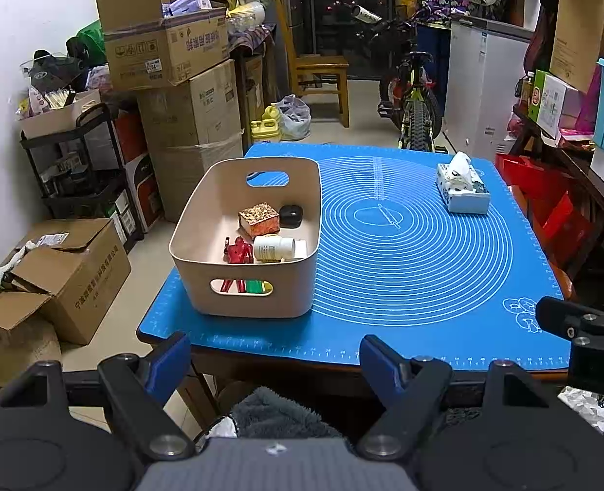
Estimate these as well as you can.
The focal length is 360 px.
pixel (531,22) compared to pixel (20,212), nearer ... pixel (20,212)
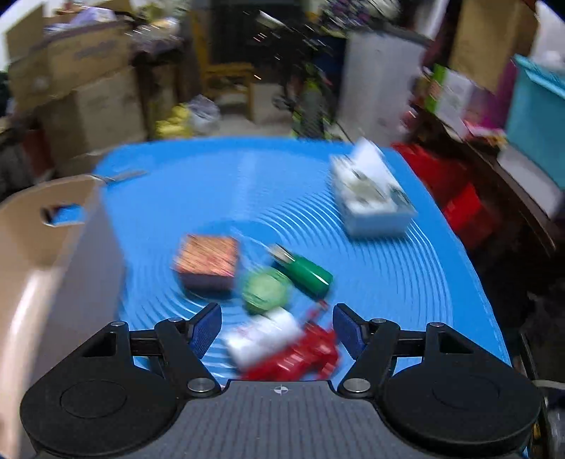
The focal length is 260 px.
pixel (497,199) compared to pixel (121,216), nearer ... pixel (121,216)
